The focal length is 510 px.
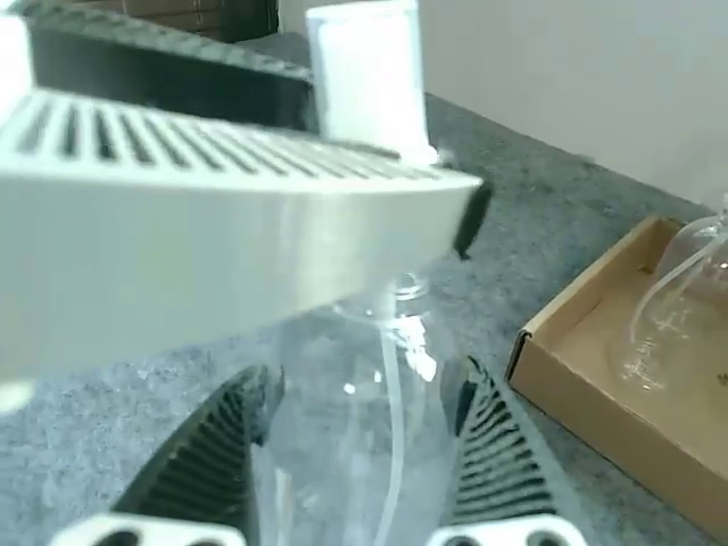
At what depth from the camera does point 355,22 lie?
0.078 m

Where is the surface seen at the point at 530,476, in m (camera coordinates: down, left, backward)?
(0.034, -0.025, -0.085)

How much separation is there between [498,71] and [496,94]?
22 millimetres

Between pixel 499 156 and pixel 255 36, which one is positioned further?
pixel 255 36

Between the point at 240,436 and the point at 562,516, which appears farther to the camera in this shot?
the point at 240,436

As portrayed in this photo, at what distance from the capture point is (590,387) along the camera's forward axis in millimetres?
226

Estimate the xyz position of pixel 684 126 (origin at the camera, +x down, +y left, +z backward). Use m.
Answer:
(-0.112, -0.235, -0.395)

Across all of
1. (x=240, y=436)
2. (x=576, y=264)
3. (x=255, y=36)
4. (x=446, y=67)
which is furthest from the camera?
(x=255, y=36)

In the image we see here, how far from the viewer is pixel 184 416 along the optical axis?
254mm

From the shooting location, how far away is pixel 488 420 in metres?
0.100

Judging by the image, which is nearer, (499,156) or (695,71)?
(695,71)

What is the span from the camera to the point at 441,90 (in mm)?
543

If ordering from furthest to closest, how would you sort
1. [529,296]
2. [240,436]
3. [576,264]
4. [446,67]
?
[446,67], [576,264], [529,296], [240,436]

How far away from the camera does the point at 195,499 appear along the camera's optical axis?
3.20 inches

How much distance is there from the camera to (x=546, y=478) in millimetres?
84

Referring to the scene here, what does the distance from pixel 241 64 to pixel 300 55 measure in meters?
0.578

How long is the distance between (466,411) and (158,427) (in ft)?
0.626

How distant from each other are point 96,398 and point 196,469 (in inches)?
8.14

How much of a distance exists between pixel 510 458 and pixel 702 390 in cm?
23.9

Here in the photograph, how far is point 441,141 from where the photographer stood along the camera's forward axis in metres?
0.475

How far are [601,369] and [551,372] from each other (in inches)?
2.33

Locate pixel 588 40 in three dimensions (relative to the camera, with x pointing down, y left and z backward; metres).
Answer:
(-0.188, -0.170, -0.416)

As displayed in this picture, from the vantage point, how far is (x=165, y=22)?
2.053 feet
